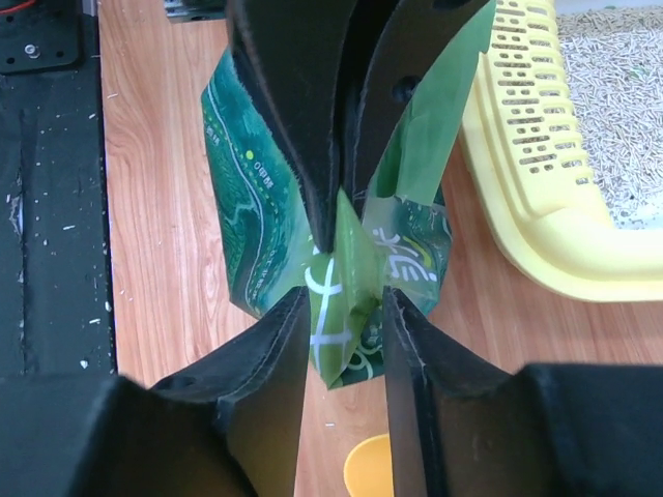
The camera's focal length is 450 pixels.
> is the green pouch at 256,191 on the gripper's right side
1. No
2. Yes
1. No
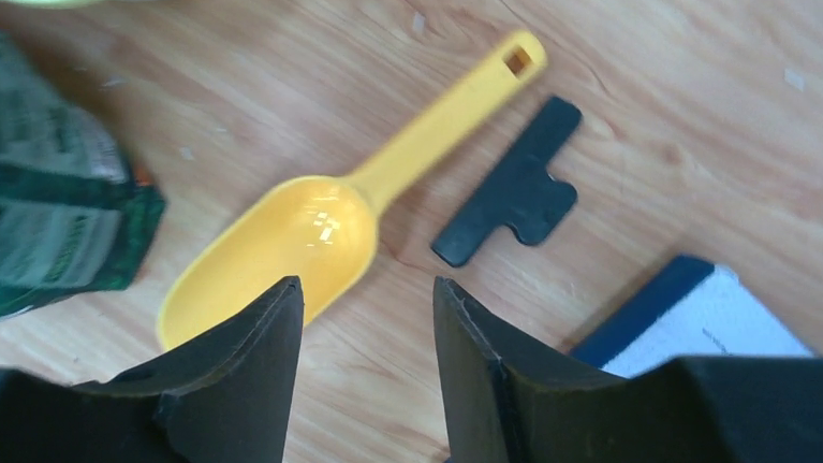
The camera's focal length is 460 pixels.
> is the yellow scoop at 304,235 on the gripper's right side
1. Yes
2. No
2. No
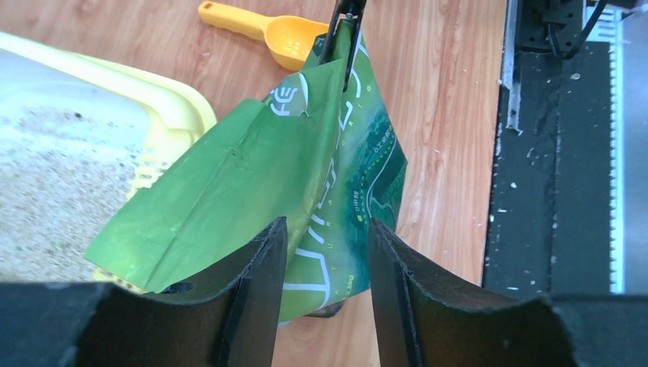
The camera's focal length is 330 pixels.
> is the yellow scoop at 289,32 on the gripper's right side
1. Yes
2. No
2. No
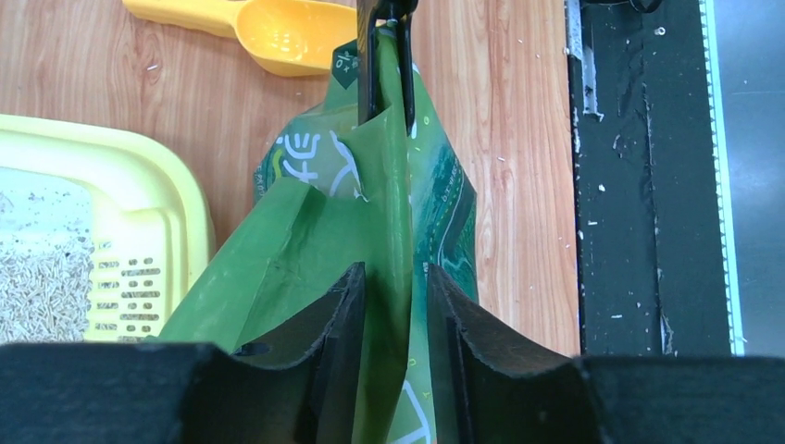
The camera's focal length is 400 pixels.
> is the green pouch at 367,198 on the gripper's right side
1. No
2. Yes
1. No
